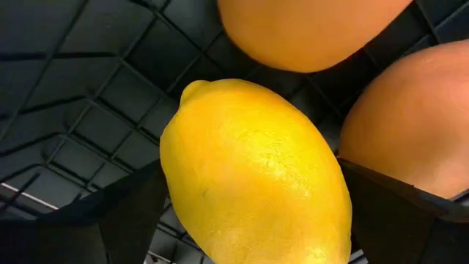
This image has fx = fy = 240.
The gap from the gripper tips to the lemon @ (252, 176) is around 36mm.
